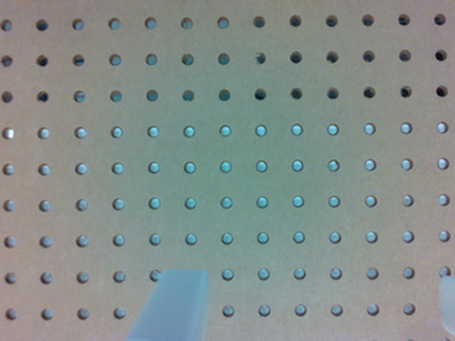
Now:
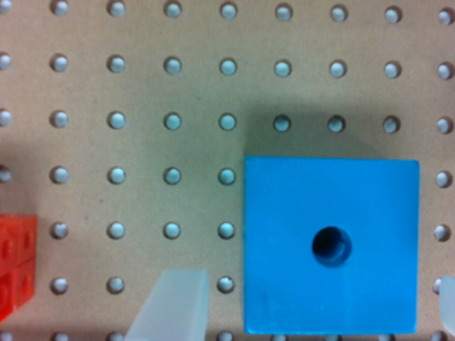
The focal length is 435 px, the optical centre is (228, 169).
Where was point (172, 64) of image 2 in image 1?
out of view
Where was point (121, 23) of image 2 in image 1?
out of view
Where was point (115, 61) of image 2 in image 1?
out of view
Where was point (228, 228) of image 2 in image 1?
out of view
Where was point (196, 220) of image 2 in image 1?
out of view
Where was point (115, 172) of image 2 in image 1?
out of view
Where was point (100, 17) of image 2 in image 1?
out of view
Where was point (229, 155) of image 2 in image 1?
out of view
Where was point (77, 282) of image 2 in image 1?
out of view
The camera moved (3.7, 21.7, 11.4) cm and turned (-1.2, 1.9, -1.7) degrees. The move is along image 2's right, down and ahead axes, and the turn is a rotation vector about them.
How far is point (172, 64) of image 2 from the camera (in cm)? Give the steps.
In image 1: out of view, so can't triangulate
Depth by eye ≈ 20.1 cm
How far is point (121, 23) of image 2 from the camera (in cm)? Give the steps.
In image 1: out of view, so can't triangulate
Depth by eye ≈ 19.8 cm
